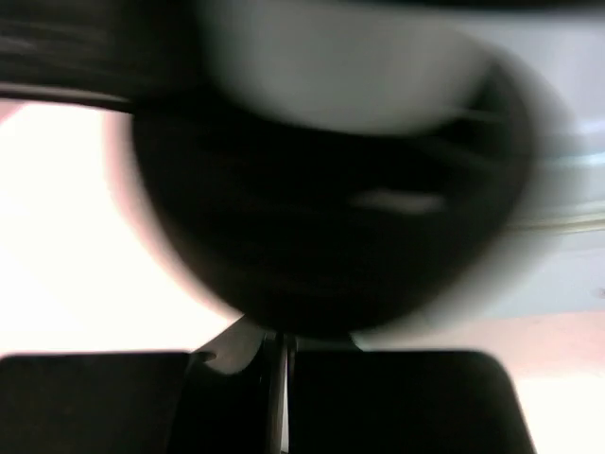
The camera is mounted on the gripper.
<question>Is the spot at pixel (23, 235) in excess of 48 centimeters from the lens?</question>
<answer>No.</answer>
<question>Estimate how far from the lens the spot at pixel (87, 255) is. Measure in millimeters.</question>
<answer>The spot at pixel (87, 255) has a depth from the camera of 327 millimeters.</answer>
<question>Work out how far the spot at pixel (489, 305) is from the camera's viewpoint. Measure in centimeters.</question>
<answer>The spot at pixel (489, 305) lies at roughly 21.9 centimeters from the camera.</answer>
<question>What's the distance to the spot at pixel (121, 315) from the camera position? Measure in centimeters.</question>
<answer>The camera sees the spot at pixel (121, 315) at a depth of 28.0 centimeters.</answer>
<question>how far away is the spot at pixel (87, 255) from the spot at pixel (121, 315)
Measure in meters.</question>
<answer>The vector from the spot at pixel (121, 315) to the spot at pixel (87, 255) has a length of 0.082 meters.</answer>
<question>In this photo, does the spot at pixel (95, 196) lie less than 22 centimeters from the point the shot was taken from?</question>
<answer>No.</answer>
